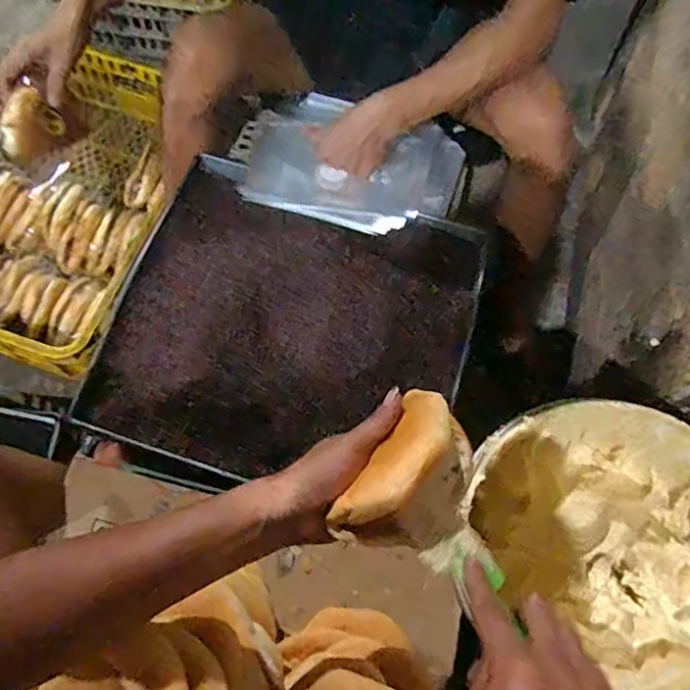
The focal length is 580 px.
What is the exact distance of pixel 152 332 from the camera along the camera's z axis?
75.3cm

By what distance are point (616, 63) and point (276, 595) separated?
1.30 m

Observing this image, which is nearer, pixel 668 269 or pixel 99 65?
pixel 668 269

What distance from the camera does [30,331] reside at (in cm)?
100.3

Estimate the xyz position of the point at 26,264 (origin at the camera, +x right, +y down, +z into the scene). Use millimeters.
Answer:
(-580, -143, 1050)

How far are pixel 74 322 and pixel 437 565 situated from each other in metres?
0.83

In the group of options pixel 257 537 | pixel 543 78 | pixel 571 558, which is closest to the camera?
pixel 257 537

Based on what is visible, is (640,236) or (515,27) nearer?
(515,27)

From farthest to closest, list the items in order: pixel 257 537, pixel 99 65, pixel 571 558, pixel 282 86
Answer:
pixel 99 65, pixel 282 86, pixel 571 558, pixel 257 537

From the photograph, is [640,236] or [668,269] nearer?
[668,269]

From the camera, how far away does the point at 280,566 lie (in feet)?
2.15

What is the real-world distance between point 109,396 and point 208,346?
5.48 inches

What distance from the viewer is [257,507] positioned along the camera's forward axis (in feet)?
1.35

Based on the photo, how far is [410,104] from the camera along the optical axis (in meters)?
0.77

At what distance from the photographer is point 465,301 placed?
83.7cm

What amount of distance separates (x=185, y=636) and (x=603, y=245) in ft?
3.00

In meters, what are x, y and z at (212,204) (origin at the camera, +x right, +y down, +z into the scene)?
(-0.199, -0.205, 0.872)

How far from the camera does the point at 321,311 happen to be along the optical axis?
2.515 ft

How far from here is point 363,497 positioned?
15.99 inches

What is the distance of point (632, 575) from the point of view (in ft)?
2.16

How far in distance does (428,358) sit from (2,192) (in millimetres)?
888

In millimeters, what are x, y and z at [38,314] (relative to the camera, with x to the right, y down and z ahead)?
(-539, -51, 1009)

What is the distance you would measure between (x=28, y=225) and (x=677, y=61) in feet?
3.68
